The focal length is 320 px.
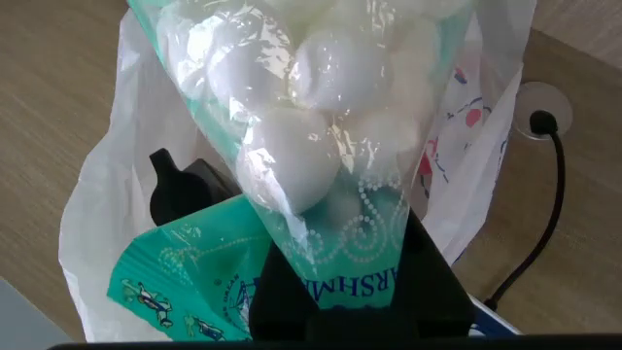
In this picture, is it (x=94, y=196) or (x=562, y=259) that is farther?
(x=562, y=259)

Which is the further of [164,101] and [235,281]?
[164,101]

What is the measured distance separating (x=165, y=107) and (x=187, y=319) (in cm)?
14.2

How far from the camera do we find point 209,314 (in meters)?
0.10

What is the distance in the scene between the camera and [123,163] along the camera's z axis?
166 mm

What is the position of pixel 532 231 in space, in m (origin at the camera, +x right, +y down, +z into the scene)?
(0.201, 0.051, 0.283)

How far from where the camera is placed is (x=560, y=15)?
0.28m

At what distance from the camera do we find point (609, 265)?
0.27m

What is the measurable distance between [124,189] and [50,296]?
0.19 m

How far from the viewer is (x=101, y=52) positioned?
13.12 inches

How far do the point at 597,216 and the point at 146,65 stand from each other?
0.38 meters

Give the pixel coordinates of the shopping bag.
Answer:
[97,234]

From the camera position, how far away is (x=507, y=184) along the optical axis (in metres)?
0.30

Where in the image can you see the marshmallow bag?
(321, 146)

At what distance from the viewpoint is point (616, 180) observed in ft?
0.96

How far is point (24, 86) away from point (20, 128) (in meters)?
0.05

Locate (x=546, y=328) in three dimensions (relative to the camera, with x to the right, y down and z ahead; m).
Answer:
(0.197, 0.127, 0.261)

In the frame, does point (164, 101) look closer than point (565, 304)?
Yes

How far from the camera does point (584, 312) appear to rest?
0.862 feet
